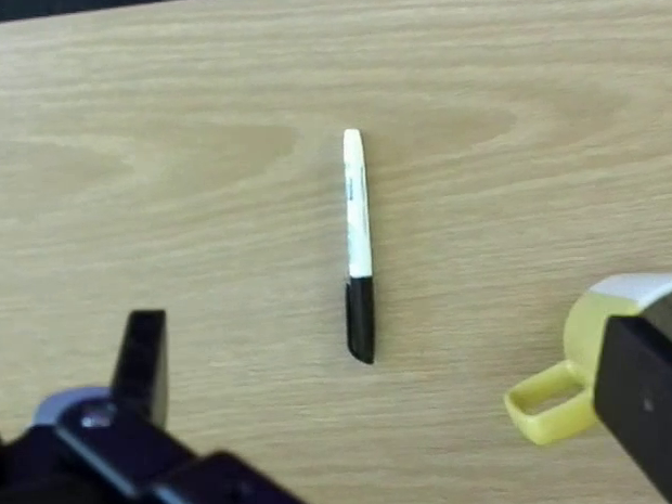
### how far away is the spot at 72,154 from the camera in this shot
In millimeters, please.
That's 470 millimeters.

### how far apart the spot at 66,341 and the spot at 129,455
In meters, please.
About 0.406 meters.

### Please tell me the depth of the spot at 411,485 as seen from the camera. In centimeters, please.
I'd say 50.4 centimeters.

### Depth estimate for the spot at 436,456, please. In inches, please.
Looks like 19.8 inches.

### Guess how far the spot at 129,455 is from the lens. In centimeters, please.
Depth: 10.4 centimeters.

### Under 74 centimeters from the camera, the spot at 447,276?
yes

